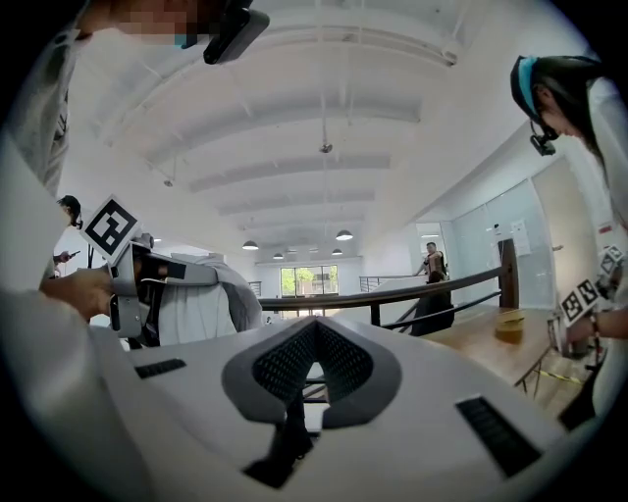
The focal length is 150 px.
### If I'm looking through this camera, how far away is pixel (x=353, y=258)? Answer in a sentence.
That's 689 centimetres.

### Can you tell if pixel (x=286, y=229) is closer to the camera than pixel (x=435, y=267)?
nope

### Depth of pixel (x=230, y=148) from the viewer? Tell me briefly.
About 257 centimetres.

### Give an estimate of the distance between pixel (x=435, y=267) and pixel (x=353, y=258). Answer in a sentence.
I'd say 459 centimetres.

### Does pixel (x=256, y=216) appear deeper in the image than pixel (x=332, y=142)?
yep

